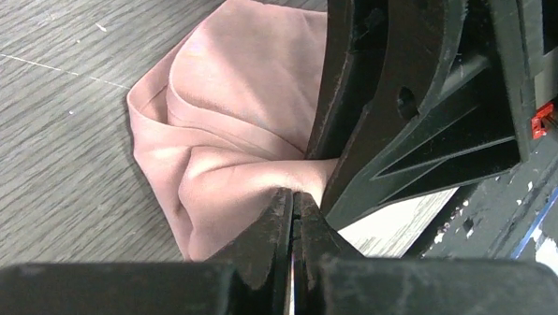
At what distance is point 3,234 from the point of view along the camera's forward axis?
0.139 metres

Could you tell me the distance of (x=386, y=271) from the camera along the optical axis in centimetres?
3.3

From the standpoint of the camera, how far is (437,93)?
3.77 inches

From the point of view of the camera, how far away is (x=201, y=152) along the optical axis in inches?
6.00

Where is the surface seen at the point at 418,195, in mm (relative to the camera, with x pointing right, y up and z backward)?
(54, -15, -153)

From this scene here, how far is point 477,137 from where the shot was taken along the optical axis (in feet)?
0.417

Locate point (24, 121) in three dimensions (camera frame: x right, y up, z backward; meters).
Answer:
(-0.086, 0.012, -0.140)

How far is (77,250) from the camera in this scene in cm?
14.9

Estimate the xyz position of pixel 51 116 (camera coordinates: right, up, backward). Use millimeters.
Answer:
(-79, 14, -144)

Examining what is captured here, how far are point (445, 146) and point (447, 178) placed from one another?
2.2cm

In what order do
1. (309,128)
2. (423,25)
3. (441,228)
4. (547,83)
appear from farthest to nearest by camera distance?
(441,228) > (309,128) > (547,83) > (423,25)

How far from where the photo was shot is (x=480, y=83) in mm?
112

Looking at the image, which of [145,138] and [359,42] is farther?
[145,138]

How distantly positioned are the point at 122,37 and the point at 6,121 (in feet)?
0.159

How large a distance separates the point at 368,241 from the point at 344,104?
0.099 m

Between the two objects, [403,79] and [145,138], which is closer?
[403,79]

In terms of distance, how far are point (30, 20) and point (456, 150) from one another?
15.1 cm

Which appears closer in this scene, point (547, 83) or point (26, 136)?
point (547, 83)

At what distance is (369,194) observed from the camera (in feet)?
0.490

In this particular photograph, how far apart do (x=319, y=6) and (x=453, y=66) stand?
0.112 m

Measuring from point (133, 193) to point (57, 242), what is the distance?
0.030 m

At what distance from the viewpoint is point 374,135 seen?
0.392 feet

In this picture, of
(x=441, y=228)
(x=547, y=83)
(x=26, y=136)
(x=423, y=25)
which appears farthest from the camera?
(x=441, y=228)
